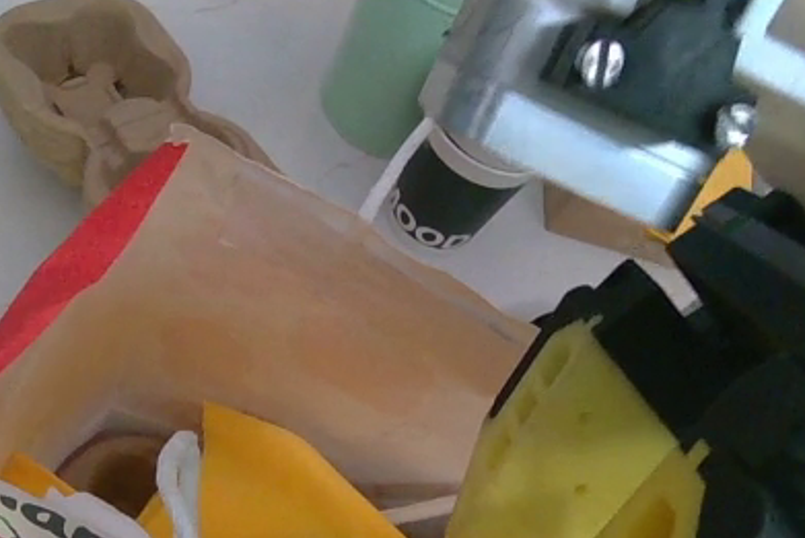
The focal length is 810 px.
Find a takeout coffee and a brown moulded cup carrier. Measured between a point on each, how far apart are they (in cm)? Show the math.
Takeout coffee: at (449, 205), depth ≈ 51.7 cm
Brown moulded cup carrier: at (89, 83), depth ≈ 51.6 cm
Gap in the image plane ≈ 24.3 cm
Depth gap = 51.7 - 51.6 = 0.1 cm
Straight-line distance = √(gap in the image plane² + depth gap²) = √(24.3² + 0.1²) = 24.3 cm
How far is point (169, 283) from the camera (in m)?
0.299
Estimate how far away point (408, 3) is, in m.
0.495
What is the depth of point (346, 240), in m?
0.241
